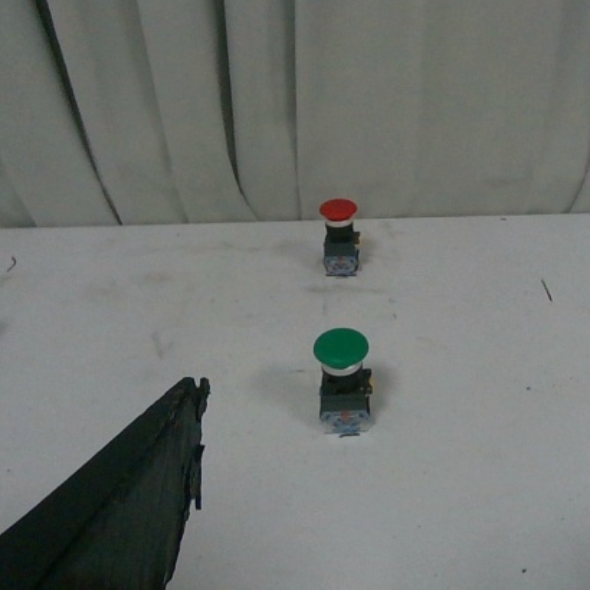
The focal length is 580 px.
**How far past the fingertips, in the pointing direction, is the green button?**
Around 22.9 cm forward.

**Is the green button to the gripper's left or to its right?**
Pretty sure it's left.

